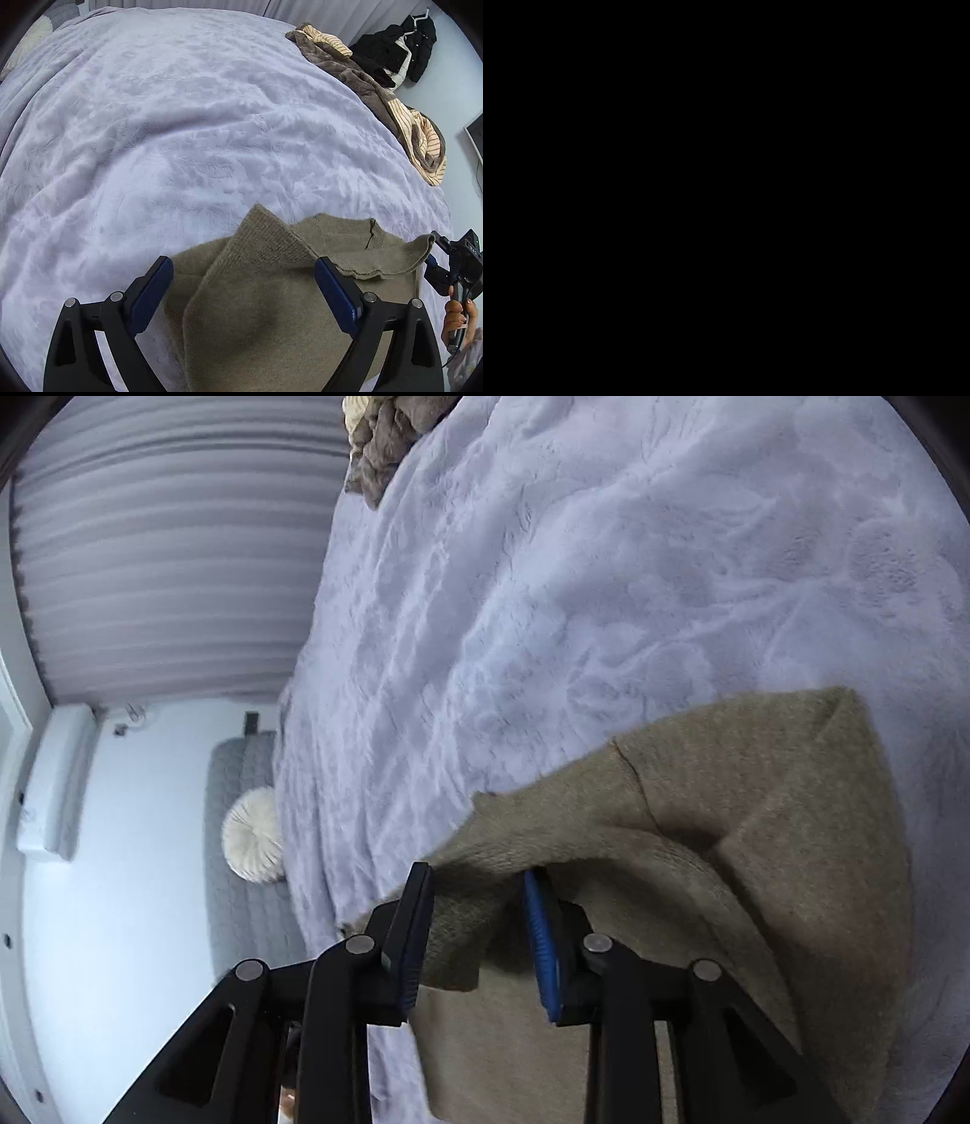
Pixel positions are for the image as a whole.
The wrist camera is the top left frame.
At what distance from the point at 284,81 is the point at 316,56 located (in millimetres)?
326

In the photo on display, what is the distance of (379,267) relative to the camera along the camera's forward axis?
19.2cm

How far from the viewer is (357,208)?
24.8cm

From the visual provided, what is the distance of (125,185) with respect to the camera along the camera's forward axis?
185mm

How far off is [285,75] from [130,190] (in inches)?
14.55

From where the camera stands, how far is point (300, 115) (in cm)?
25.9

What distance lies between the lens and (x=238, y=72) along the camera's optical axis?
311mm

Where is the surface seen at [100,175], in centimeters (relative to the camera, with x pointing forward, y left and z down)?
(18.1, 17.6, -3.7)

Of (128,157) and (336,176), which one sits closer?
(128,157)

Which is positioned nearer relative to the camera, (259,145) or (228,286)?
(228,286)

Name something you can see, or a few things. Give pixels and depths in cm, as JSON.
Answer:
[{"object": "lavender fleece blanket", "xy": [169, 126], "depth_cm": 22.2}, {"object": "olive-brown knit sweater", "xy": [271, 301], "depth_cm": 15.6}]

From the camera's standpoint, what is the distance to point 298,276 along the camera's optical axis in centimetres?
16.7

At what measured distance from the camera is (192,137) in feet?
0.721

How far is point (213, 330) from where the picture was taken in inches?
5.43

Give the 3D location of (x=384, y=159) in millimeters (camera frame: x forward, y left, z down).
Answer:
(307, -307, -97)

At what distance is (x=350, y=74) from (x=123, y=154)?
639 millimetres

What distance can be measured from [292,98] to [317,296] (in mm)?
338

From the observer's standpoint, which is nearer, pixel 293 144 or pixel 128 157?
pixel 128 157
